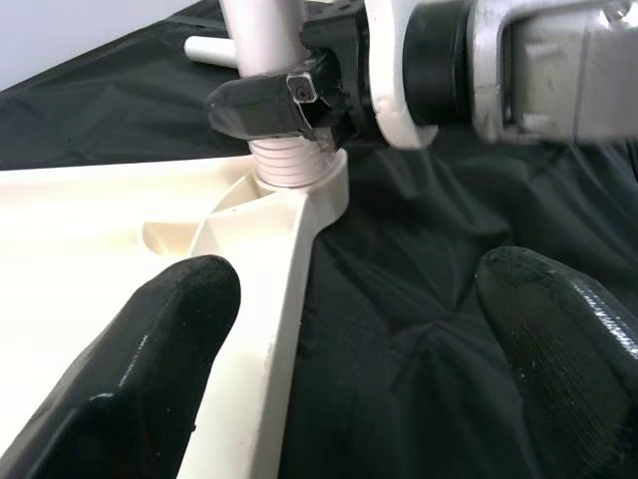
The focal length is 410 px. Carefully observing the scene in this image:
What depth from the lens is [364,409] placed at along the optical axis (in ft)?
0.556

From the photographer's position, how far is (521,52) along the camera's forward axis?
0.419 ft

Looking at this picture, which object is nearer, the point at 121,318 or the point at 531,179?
the point at 121,318

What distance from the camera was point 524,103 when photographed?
0.442ft

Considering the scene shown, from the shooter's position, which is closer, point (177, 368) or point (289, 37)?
point (177, 368)

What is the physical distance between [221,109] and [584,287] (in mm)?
161

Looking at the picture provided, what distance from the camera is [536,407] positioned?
0.074 meters

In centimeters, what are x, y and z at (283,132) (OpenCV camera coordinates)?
(-1.6, -4.5, 17.2)

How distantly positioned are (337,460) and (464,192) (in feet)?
0.567

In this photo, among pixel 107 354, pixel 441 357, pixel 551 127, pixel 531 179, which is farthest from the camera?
pixel 531 179

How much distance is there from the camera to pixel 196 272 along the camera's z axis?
0.275 feet

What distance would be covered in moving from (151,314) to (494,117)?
0.415 feet

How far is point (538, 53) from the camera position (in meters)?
0.124

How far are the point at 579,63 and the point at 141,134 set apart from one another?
1.054 ft

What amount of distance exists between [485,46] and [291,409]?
6.09 inches

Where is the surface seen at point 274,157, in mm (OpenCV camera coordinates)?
(-24, -41, 208)

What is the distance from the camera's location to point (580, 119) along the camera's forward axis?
127mm

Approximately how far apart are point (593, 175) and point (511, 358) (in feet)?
0.713

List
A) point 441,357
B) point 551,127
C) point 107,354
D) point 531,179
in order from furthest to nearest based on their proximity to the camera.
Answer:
point 531,179
point 441,357
point 551,127
point 107,354

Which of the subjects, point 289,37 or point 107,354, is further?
point 289,37

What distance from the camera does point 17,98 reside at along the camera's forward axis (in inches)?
17.85

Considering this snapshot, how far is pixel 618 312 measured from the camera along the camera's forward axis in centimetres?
6.3

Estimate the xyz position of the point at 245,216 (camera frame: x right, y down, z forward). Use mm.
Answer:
(-40, -12, 215)
